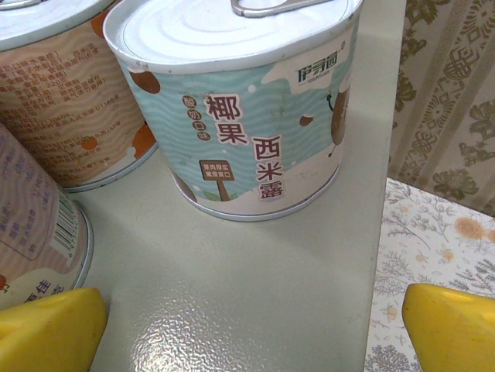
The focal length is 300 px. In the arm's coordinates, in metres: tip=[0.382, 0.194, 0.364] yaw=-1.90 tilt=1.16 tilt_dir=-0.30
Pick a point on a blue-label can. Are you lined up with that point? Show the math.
Blue-label can: at (240, 116)
Going straight down, the gripper lands at: (253, 301)
Offset right in the picture ≈ 0.002 m
Offset up in the picture ≈ 0.029 m
Picture right, in the arm's axes = (cos(yaw), sin(yaw)) = (cos(-1.90), sin(-1.90)) = (-0.323, -0.946)
Picture up, in the arm's axes = (-sin(yaw), cos(yaw)) = (0.946, -0.323)
Move = offset right · picture right + offset up · picture up = 0.002 · (-0.323, -0.946) + 0.029 · (0.946, -0.323) = (0.027, -0.011) m
Goal = tip + move = (0.382, 0.194) + (0.027, -0.011) = (0.409, 0.183) m
Length of the move = √(0.027² + (-0.011)²) = 0.029 m
Lined up (within 0.02 m)? 0.029 ≥ 0.02, so no
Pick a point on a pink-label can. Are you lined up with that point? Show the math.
Pink-label can: at (31, 224)
Going straight down, the gripper lands at: (253, 301)
Offset right in the picture ≈ -0.060 m
Offset up in the picture ≈ 0.013 m
Picture right, in the arm's axes = (cos(yaw), sin(yaw)) = (cos(-1.90), sin(-1.90)) = (-0.323, -0.946)
Picture up, in the arm's axes = (-sin(yaw), cos(yaw)) = (0.946, -0.323)
Move = offset right · picture right + offset up · picture up = -0.060 · (-0.323, -0.946) + 0.013 · (0.946, -0.323) = (0.032, 0.053) m
Goal = tip + move = (0.382, 0.194) + (0.032, 0.053) = (0.414, 0.247) m
Length of the move = √(0.032² + 0.053²) = 0.062 m
Lined up (within 0.02 m)? 0.062 ≥ 0.02, so no
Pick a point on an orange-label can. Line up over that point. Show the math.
Orange-label can: at (69, 108)
Going straight down, the gripper lands at: (253, 301)
Offset right in the picture ≈ -0.059 m
Offset up in the picture ≈ 0.055 m
Picture right, in the arm's axes = (cos(yaw), sin(yaw)) = (cos(-1.90), sin(-1.90)) = (-0.323, -0.946)
Picture up, in the arm's axes = (-sin(yaw), cos(yaw)) = (0.946, -0.323)
Move = offset right · picture right + offset up · picture up = -0.059 · (-0.323, -0.946) + 0.055 · (0.946, -0.323) = (0.071, 0.038) m
Goal = tip + move = (0.382, 0.194) + (0.071, 0.038) = (0.453, 0.232) m
Length of the move = √(0.071² + 0.038²) = 0.081 m
Lined up before the move (within 0.02 m)? 0.081 ≥ 0.02, so no
